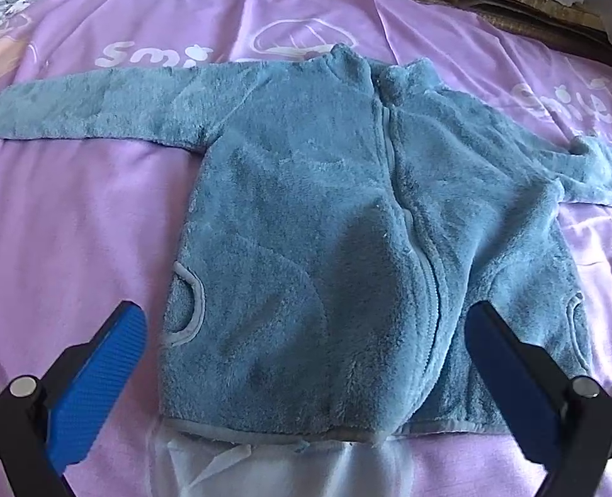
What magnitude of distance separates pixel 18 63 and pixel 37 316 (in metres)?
0.384

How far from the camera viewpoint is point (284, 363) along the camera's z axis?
0.223 meters

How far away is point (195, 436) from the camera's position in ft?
0.668

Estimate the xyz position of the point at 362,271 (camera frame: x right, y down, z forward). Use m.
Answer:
(0.037, 0.015, 0.252)

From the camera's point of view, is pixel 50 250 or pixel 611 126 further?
pixel 611 126

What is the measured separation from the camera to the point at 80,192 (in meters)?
0.276

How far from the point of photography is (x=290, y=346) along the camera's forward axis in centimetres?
23.0

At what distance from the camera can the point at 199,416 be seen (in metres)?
0.197

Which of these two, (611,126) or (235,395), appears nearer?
(235,395)

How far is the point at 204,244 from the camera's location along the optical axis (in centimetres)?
26.7

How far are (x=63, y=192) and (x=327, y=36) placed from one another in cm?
43.0

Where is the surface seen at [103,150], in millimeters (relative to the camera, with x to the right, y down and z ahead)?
(-181, -83, 306)

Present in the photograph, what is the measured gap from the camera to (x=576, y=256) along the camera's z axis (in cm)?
31.3

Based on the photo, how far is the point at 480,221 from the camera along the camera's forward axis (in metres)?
0.296

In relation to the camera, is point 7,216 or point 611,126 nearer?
point 7,216

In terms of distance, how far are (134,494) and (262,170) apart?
25.5cm

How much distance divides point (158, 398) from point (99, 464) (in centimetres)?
6.0

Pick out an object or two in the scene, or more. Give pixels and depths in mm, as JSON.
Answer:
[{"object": "purple blanket", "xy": [56, 238], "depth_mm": 248}, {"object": "jacket", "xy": [341, 238], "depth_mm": 278}]
